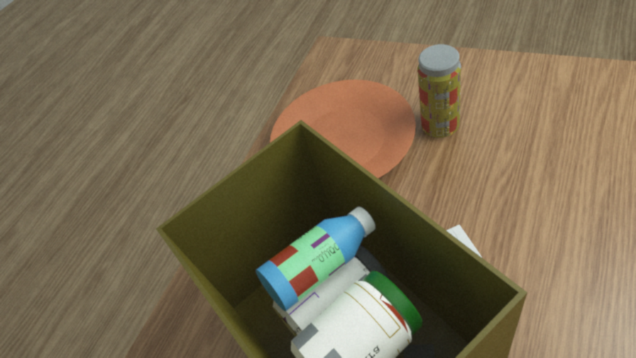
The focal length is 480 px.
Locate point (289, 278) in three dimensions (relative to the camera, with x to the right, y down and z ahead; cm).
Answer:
(-2.7, 9.4, 45.1)

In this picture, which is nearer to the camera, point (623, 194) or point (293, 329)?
point (293, 329)

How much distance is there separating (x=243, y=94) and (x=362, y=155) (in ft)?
4.228

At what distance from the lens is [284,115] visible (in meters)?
0.854

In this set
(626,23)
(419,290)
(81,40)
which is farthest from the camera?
(81,40)

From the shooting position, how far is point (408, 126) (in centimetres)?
77.7

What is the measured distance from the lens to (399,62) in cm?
90.7

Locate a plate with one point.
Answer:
(356, 121)

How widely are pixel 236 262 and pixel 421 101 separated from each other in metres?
0.367

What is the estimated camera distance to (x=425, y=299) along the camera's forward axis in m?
0.599

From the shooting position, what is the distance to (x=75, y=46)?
2504 mm

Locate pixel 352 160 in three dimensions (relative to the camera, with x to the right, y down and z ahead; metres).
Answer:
(0.036, -0.020, 0.500)

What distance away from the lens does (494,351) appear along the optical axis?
43.2 cm

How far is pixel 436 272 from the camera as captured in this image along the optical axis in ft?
1.650

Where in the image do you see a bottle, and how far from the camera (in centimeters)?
[314, 257], 46.2 centimeters

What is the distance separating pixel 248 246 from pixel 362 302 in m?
0.225

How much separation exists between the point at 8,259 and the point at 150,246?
55.9cm

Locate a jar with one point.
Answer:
(361,323)

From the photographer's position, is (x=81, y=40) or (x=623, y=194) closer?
(x=623, y=194)

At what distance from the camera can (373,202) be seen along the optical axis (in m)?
0.524
